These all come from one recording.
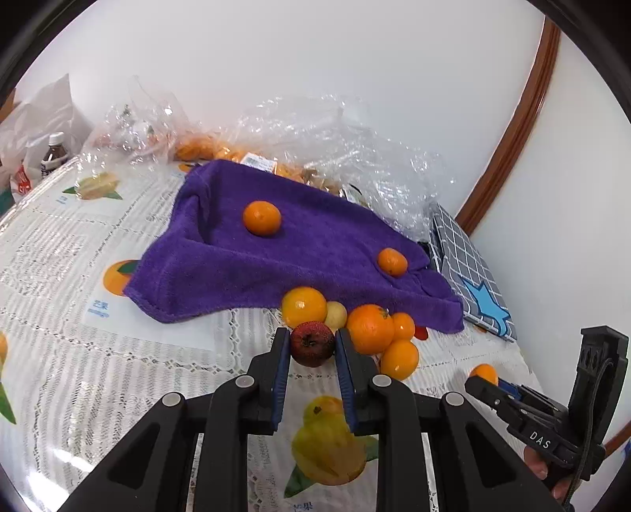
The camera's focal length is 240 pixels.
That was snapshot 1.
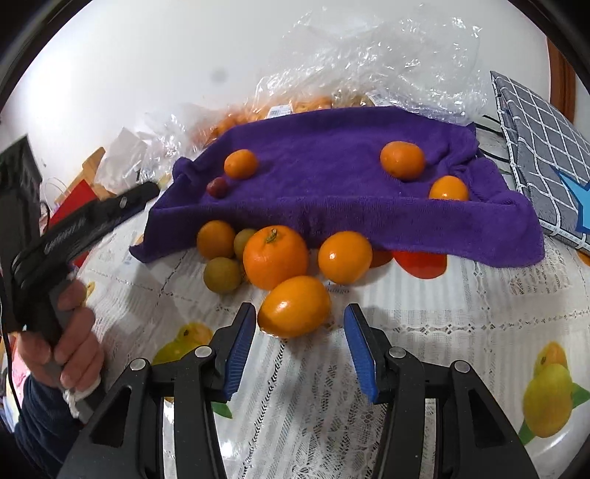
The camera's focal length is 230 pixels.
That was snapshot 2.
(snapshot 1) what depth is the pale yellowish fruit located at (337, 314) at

191 mm

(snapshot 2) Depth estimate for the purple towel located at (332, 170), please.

220 mm

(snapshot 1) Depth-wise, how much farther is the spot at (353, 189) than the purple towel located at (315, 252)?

134 mm

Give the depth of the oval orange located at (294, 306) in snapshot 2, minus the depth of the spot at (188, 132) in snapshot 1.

-197 mm

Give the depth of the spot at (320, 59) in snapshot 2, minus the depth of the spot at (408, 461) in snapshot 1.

260 mm

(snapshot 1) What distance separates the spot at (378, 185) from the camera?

426 mm

